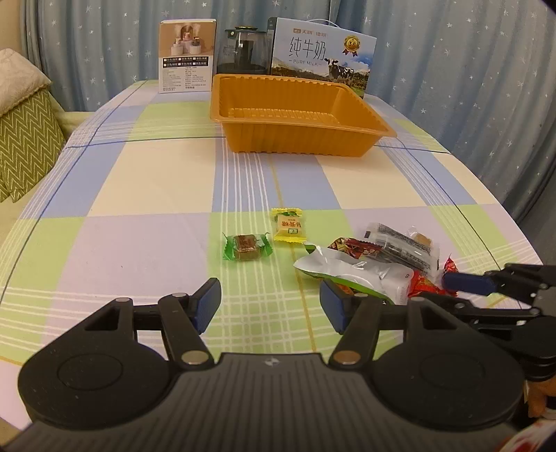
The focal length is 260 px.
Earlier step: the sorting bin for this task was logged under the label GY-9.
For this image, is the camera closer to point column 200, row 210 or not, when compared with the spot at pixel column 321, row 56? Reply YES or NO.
YES
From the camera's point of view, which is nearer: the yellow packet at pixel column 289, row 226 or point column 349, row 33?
yellow packet at pixel column 289, row 226
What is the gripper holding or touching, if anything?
Nothing that I can see
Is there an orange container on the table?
Yes, there is an orange container toward the back of the table.
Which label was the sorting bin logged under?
The sorting bin was logged under the label GY-9.
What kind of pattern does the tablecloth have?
It has a plaid pattern of large pastel checks and stripes.
